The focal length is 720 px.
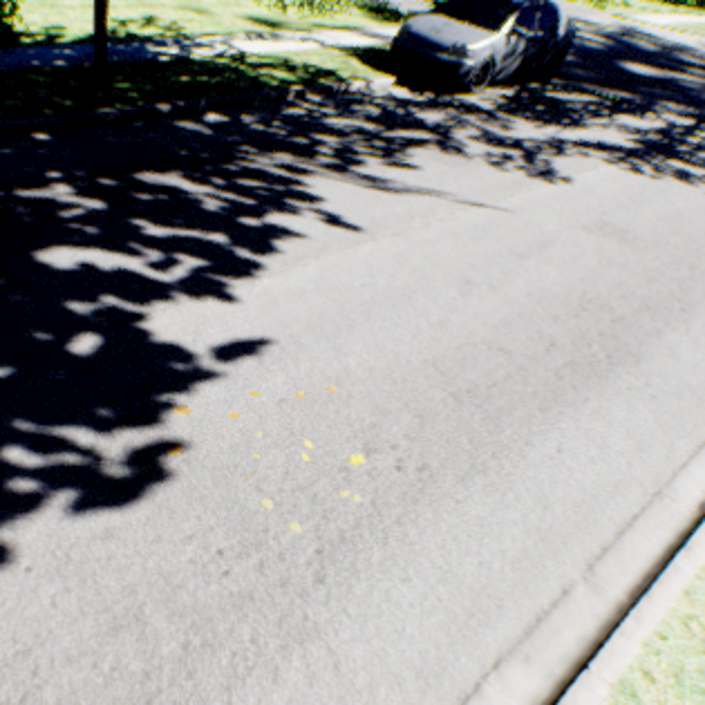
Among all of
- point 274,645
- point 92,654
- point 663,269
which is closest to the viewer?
point 92,654

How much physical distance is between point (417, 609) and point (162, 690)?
5.52 ft

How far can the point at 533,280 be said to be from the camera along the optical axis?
891cm

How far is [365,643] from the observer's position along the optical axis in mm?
4113

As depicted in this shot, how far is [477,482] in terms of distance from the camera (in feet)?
18.4

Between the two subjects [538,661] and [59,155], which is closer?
[538,661]

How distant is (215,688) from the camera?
3.59m

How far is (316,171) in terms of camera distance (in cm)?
1035

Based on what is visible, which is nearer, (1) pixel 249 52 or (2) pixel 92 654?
(2) pixel 92 654

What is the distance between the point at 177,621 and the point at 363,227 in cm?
615

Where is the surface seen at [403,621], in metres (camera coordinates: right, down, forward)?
(0.29, 1.65, 4.33)

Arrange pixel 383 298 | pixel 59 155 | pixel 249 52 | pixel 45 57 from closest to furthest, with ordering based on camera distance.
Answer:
pixel 383 298 → pixel 59 155 → pixel 45 57 → pixel 249 52

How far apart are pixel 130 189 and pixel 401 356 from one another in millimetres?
4058

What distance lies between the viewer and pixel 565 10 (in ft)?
96.9

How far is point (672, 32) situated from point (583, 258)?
23.3 meters

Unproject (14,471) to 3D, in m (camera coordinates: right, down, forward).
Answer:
(-2.26, 0.79, 4.42)

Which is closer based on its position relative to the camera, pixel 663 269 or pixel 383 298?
pixel 383 298

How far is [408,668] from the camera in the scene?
4.06 meters

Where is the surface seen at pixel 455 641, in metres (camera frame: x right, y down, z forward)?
(0.60, 1.75, 4.32)

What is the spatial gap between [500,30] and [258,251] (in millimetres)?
10007

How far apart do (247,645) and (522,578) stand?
2.00 metres

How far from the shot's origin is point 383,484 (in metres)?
5.31

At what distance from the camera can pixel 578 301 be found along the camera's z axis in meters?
8.74
